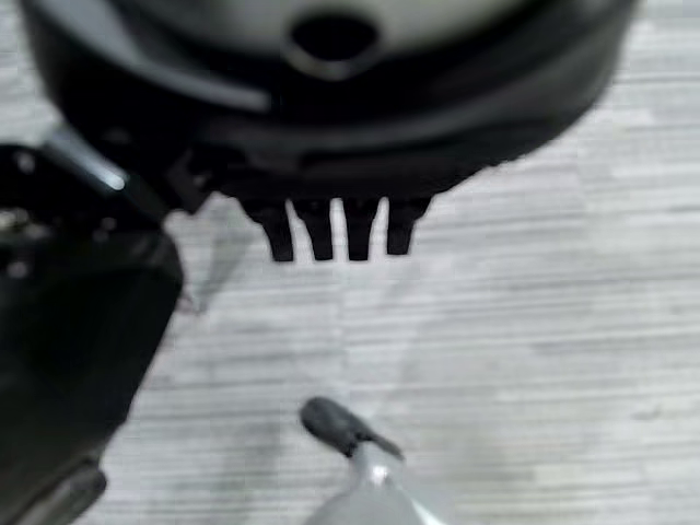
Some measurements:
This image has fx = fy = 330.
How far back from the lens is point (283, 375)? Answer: Seen from the camera, point (283, 375) lies at a depth of 65.0 centimeters.
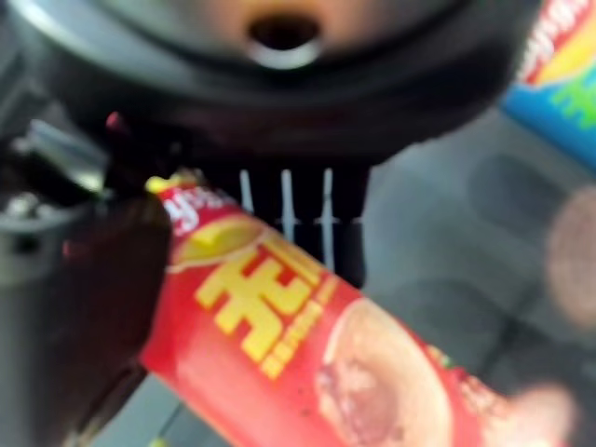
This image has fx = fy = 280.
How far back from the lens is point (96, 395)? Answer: Seen from the camera, point (96, 395) lies at a depth of 7.3 centimeters.
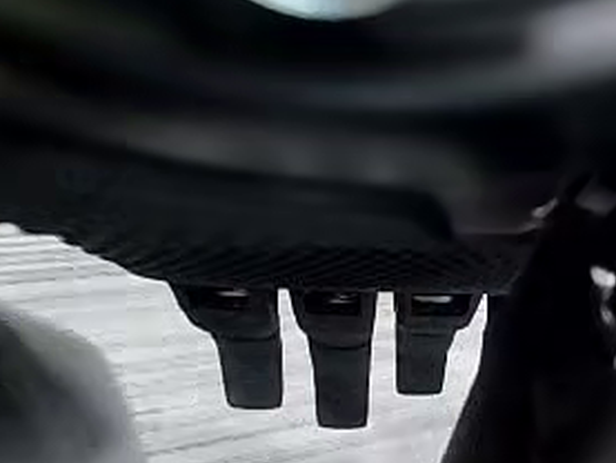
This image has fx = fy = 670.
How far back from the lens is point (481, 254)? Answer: Seen from the camera, point (481, 254) lies at a depth of 7.8 centimeters.
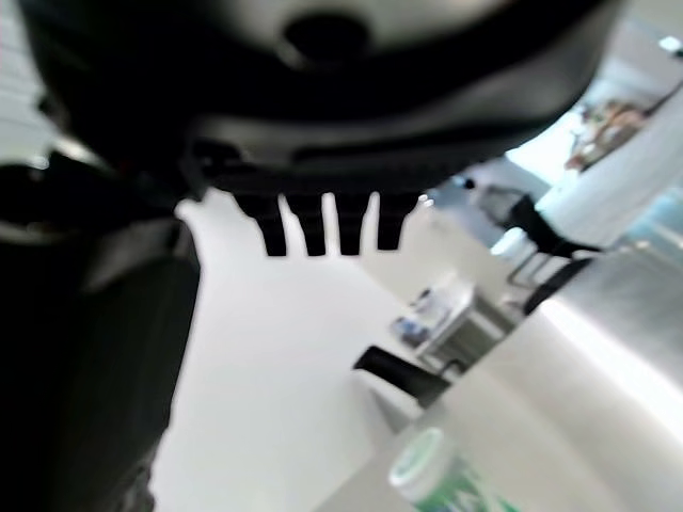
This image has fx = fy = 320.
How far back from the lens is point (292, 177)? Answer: Seen from the camera, point (292, 177) lies at a depth of 7.4 centimeters.
